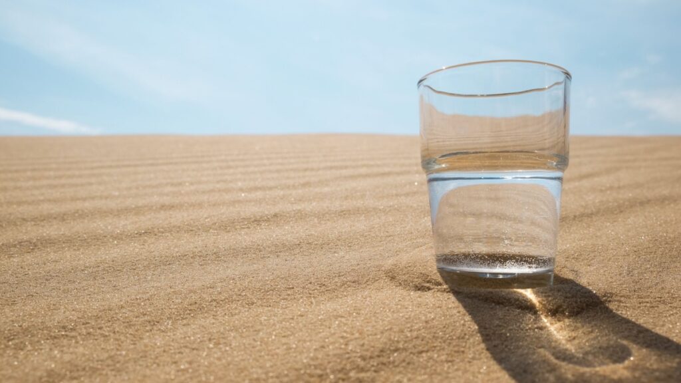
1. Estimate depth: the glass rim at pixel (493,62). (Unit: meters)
Its depth is about 0.349 m.
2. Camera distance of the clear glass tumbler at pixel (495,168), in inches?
Roughly 13.7 in.
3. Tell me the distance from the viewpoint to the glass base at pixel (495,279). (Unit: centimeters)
35.3 cm, roughly.
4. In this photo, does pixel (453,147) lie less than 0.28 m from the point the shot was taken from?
no
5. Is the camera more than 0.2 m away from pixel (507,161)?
yes
